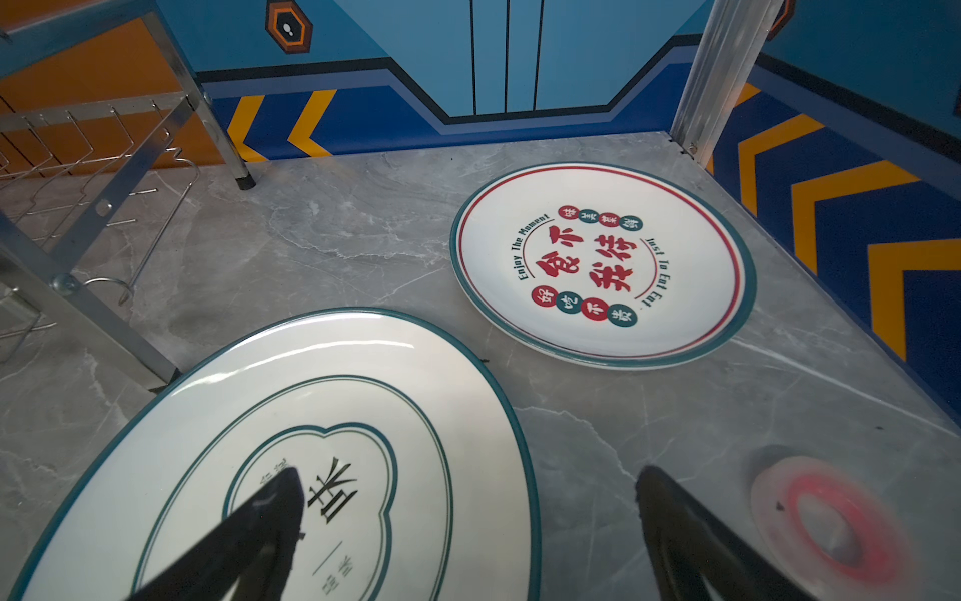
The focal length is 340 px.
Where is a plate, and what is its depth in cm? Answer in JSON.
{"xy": [602, 266], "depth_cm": 24.7}
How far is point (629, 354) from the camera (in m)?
0.189
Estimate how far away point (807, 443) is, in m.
0.166
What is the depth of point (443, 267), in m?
0.262
